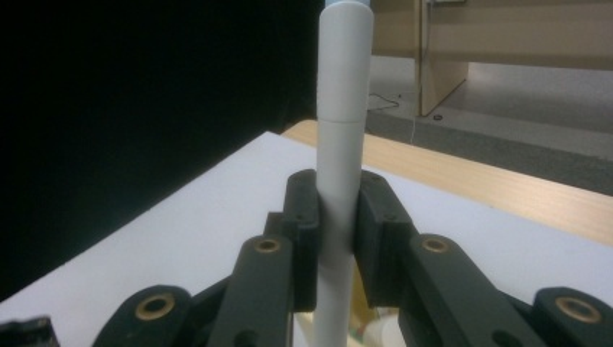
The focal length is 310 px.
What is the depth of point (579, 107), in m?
1.546
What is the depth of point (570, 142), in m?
1.371
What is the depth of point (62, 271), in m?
0.408
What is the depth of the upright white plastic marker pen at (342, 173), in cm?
8.5
